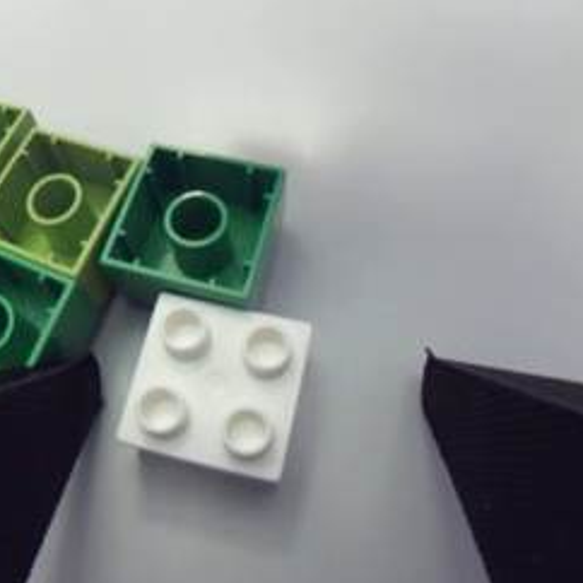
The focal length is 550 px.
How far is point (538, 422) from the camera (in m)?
0.06
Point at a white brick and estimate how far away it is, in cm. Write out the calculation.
Position in the image: (218, 389)
Edges: (137, 365), (296, 405)
Apparent size = √((296 - 137)² + (405 - 365)²) = 164 px
Actual size ≈ 3.1 cm
Distance = focal length × actual size / apparent size = 550 × 3.1 / 164 = 10.4 cm
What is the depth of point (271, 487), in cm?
10.6
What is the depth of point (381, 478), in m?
0.11
